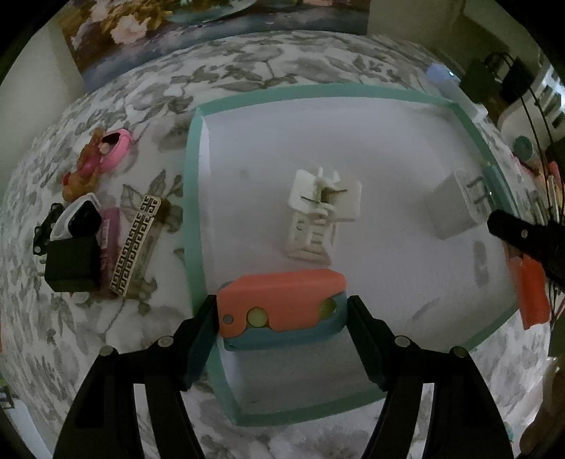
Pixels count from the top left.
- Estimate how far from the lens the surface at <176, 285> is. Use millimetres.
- 139 mm
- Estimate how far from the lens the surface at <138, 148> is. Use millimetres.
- 175 mm
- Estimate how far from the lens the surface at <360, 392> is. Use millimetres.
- 115 mm
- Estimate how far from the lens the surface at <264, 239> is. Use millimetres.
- 144 mm
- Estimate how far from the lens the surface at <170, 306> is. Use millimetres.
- 135 mm
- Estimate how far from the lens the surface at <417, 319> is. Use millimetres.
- 126 mm
